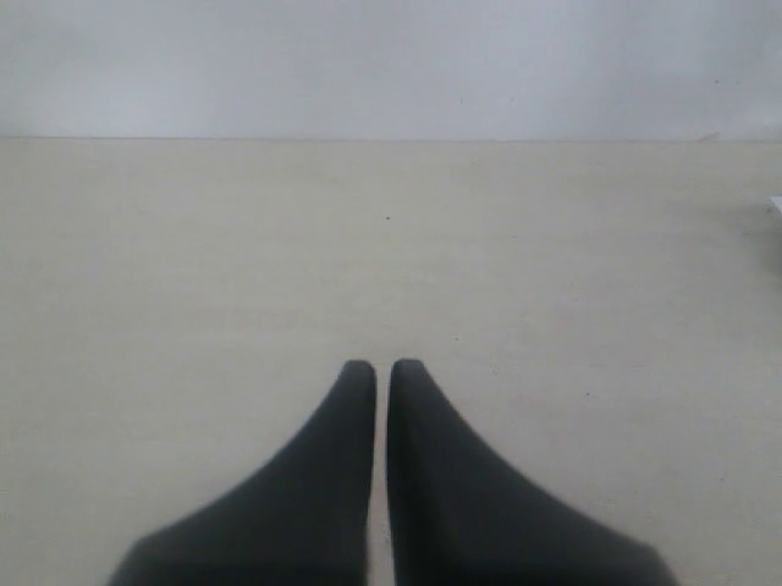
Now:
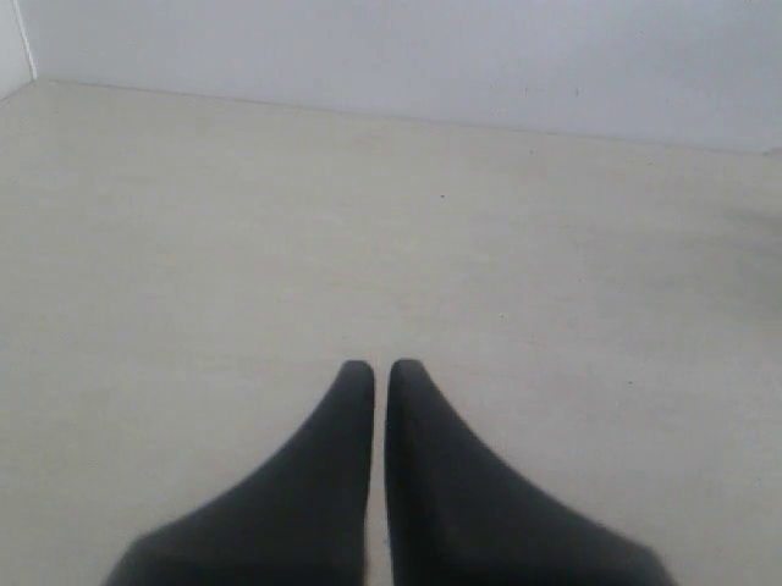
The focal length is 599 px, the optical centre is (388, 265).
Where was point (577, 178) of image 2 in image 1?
[519, 187]
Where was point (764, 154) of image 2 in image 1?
[697, 143]
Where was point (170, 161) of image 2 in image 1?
[102, 212]
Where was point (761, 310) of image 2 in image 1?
[709, 304]
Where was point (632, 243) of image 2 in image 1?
[578, 249]
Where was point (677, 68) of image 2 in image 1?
[604, 69]
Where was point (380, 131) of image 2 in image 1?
[320, 157]
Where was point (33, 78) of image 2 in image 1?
out of view
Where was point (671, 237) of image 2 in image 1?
[615, 238]
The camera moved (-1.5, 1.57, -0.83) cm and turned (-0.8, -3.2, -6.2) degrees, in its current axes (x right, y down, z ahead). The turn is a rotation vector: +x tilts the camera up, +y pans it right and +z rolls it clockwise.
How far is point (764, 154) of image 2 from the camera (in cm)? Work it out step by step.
In image 1: (697, 143)
Lens distortion: small
Corrected for the turn = (697, 143) rotated by (0.8, 3.2, 6.2) degrees = (754, 167)
Parallax in y = 167 - 154 = 13 px
Pixels from centre = 167 - 265 = -98 px
Depth = (focal length * move down - pixels from centre * move ahead) / parallax = (599 * 1.57 - (-98) * (-0.83)) / 13 = (940.43 - 81.34) / 13 = 859.09 / 13 = 66.1 cm
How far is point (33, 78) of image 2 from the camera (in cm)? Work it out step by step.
In image 1: out of view, so can't triangulate
Depth by eye ~ 68.6 cm
